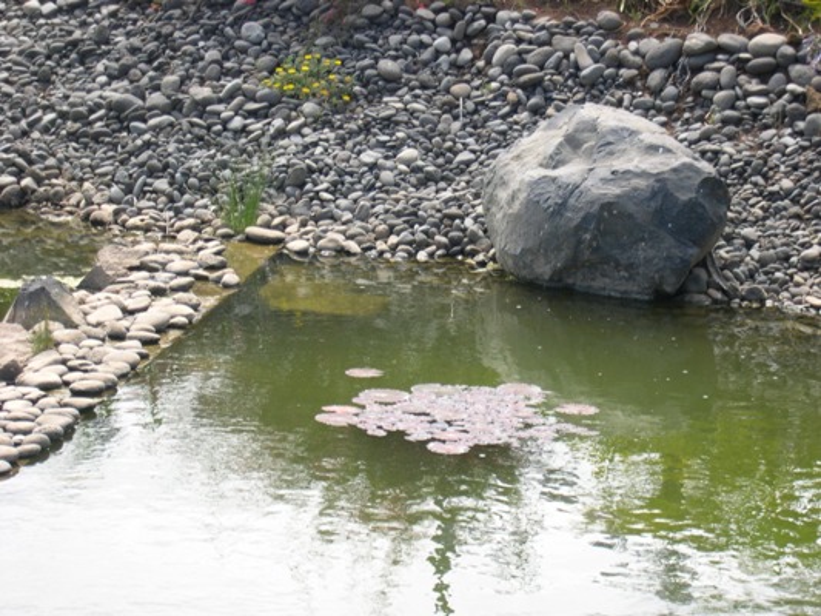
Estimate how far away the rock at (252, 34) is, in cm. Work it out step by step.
Edge pixels: (239, 32), (265, 32)
Real span ≈ 20.5 cm
Apparent span = 265 − 239 = 26 px
Focal length ≈ 1560 px
Distance = focal length × real span / apparent span = 1560 × 20.5 / 26 = 1230.0 cm
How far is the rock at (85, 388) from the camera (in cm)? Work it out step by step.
Edge pixels: (69, 387), (106, 387)
Real span ≈ 18.2 cm
Apparent span = 106 − 69 = 37 px
Distance = focal length × real span / apparent span = 1560 × 18.2 / 37 = 767.4 cm
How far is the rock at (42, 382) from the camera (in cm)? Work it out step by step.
Edge pixels: (16, 381), (62, 381)
Real span ≈ 22.6 cm
Apparent span = 62 − 16 = 46 px
Distance = focal length × real span / apparent span = 1560 × 22.6 / 46 = 766.4 cm
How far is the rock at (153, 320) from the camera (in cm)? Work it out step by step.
Edge pixels: (135, 317), (169, 321)
Real span ≈ 18.9 cm
Apparent span = √((169 − 135)² + (321 − 317)²) = 34 px
Distance = focal length × real span / apparent span = 1560 × 18.9 / 34 = 867.2 cm
